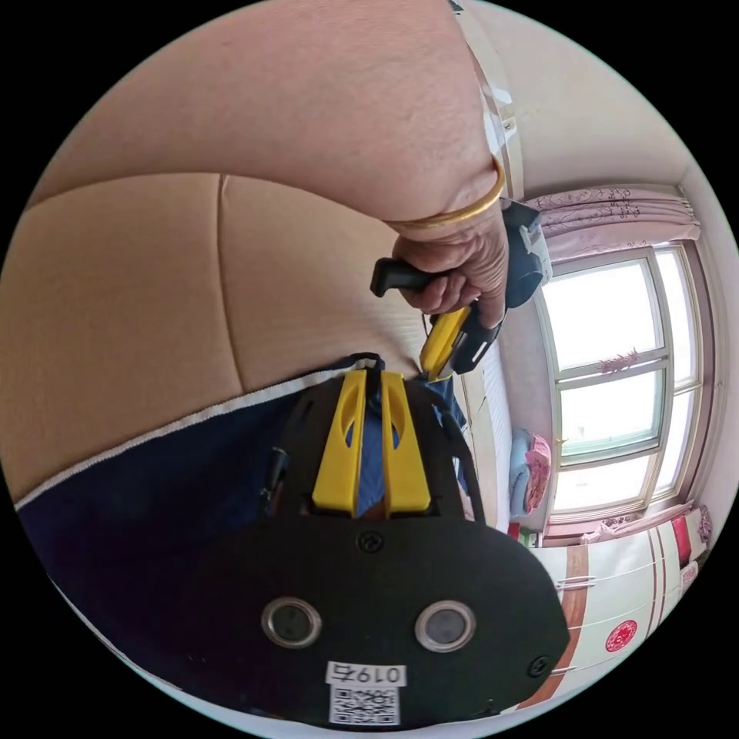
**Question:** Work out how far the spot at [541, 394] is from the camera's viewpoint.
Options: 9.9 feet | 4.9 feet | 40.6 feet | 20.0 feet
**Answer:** 9.9 feet

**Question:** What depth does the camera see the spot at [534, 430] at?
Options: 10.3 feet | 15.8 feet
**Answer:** 10.3 feet

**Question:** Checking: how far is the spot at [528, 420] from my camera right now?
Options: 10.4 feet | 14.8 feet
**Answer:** 10.4 feet

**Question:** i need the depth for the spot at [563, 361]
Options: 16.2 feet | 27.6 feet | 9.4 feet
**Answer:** 9.4 feet

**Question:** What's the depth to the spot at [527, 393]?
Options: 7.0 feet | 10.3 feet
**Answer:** 10.3 feet

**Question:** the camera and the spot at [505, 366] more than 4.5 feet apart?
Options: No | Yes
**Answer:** Yes

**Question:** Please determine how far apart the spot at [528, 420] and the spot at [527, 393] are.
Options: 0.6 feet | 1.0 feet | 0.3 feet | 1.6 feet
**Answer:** 1.6 feet

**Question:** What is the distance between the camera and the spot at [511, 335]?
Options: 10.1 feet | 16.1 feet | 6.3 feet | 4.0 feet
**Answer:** 10.1 feet

